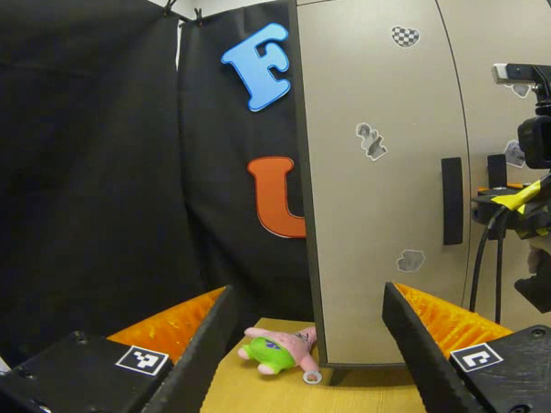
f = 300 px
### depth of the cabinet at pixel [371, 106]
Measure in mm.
around 406mm

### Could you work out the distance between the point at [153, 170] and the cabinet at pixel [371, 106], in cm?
around 73cm

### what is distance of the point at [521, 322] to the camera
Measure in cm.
around 39cm

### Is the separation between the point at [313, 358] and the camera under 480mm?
nope

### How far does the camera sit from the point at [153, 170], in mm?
around 885mm

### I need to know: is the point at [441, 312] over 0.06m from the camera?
yep

